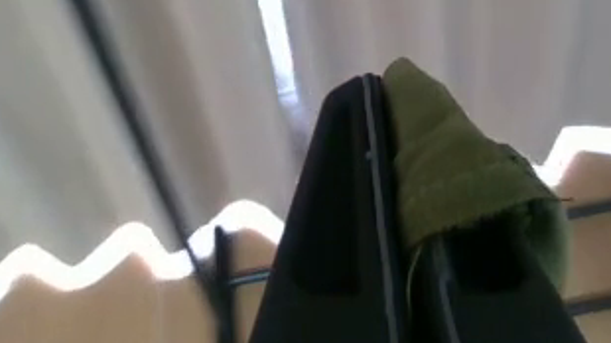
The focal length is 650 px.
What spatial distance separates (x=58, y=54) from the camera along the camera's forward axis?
838 mm

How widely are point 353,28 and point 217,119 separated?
25.2 cm

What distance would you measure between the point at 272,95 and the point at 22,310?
1.937ft

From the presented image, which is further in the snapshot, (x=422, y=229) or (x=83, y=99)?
(x=83, y=99)

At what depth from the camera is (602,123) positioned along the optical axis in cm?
111.1

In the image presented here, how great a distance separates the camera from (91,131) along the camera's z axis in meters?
0.954

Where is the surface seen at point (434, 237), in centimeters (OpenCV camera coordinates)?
(1.9, 0.9, 9.5)

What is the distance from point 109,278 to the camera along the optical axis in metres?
1.135

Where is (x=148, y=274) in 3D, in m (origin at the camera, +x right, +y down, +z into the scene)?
(-0.264, 0.171, 1.129)

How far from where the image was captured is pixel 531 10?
88.0cm

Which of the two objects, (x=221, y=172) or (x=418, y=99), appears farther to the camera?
(x=221, y=172)

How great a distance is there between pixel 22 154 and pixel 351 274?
3.081 ft

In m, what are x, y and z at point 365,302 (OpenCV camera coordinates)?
(0.008, 0.016, 0.084)

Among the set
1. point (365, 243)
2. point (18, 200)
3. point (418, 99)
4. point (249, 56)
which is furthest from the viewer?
point (18, 200)

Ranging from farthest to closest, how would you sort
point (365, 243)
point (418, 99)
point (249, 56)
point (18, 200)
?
point (18, 200) > point (249, 56) > point (418, 99) > point (365, 243)

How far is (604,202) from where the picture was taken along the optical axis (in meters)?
1.065

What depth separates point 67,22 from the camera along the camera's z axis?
76.6 cm

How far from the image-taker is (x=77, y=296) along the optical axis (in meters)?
1.124

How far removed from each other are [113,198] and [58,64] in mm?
294

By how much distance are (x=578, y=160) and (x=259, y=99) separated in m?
0.595

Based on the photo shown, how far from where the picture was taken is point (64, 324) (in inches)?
43.20

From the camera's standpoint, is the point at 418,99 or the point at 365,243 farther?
the point at 418,99
